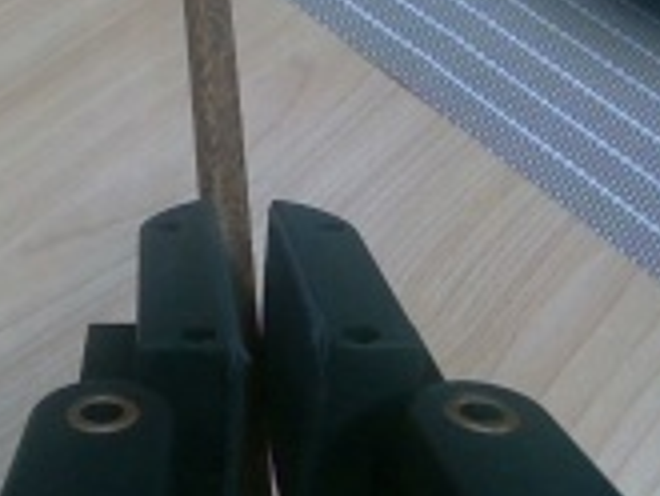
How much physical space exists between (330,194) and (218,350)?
6.13 inches

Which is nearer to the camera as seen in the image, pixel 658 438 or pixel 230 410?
pixel 230 410

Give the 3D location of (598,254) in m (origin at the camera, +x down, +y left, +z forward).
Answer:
(0.002, -0.066, 0.235)

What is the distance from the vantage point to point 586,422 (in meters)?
0.211

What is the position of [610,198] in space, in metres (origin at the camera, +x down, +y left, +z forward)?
(-0.013, -0.071, 0.244)

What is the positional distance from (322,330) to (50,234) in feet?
0.482

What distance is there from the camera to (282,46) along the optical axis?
0.254m

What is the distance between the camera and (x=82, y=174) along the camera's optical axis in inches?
8.70

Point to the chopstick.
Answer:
(206, 70)

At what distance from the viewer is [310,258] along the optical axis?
95 mm

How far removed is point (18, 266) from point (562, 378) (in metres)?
0.132

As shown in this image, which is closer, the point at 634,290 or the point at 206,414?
the point at 206,414

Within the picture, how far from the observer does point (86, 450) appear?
0.065 m

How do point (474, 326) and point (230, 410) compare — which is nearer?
point (230, 410)

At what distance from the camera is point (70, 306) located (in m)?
0.202

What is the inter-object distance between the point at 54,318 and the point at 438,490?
0.490 ft

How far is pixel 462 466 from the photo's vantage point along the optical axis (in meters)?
0.070

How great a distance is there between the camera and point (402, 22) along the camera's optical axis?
0.869ft
